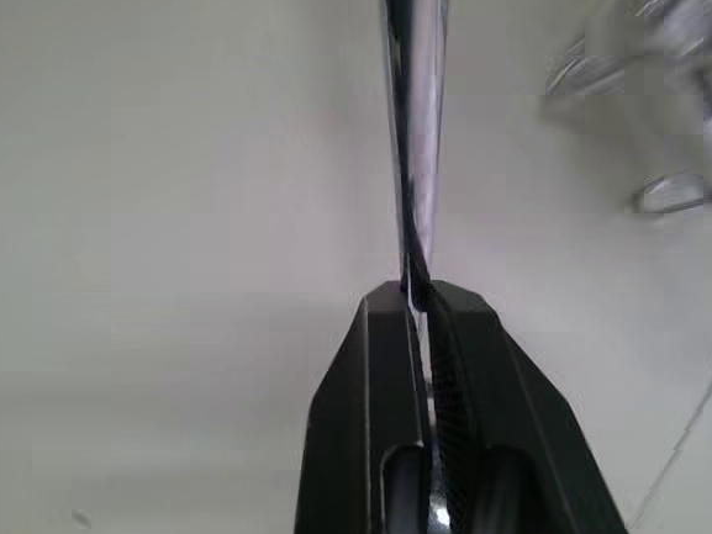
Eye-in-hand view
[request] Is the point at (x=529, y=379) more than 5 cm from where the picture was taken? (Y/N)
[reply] Y
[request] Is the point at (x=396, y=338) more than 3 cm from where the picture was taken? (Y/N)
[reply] Y
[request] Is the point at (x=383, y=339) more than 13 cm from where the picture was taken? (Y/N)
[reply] N
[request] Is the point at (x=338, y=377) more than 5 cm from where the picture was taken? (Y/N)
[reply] Y
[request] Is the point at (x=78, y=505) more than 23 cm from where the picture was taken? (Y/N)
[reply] N
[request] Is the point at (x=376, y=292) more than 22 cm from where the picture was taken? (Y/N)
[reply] N
